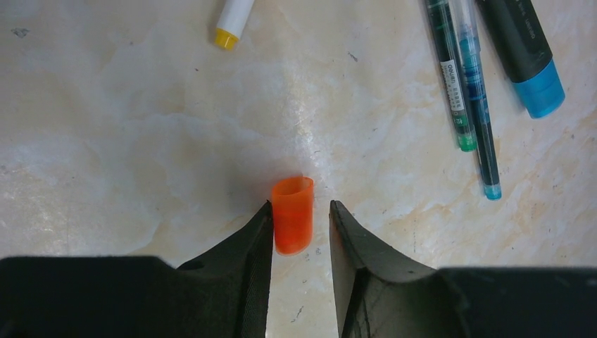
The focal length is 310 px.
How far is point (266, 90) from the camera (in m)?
0.138
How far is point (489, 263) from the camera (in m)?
0.236
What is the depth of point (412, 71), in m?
0.164
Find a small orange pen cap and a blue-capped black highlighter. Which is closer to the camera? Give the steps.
Small orange pen cap: at (293, 224), depth ≈ 13.7 cm
Blue-capped black highlighter: at (524, 49), depth ≈ 17.2 cm
Comparison: 13.7 < 17.2
Answer: small orange pen cap
